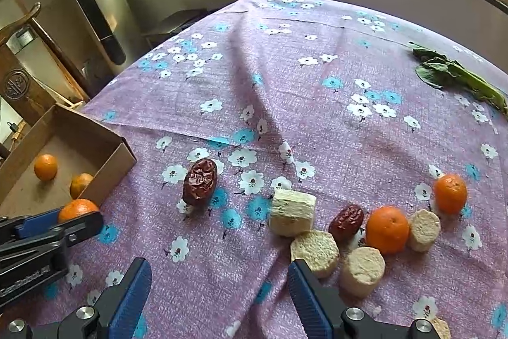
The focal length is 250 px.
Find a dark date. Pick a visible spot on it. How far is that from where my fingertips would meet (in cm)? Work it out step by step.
Where the fingertips would meet: at (220, 265), depth ~ 12.9 cm
Dark date: at (200, 183), depth ~ 20.8 cm
Forward = object depth - fingertip depth = 20.8 - 12.9 = 7.9 cm
Right of the fingertips ~ -1.6 cm
Down from the fingertips ~ -4.6 cm
Total distance = sqrt(forward**2 + right**2 + down**2) = sqrt(7.9**2 + (-1.6)**2 + (-4.6)**2) = 9.3 cm
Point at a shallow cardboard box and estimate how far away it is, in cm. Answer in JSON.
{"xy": [82, 146], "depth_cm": 30.5}
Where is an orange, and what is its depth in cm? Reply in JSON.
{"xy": [388, 228], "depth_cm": 14.4}
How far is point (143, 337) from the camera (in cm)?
17.3
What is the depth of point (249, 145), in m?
0.24
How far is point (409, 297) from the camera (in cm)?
13.5
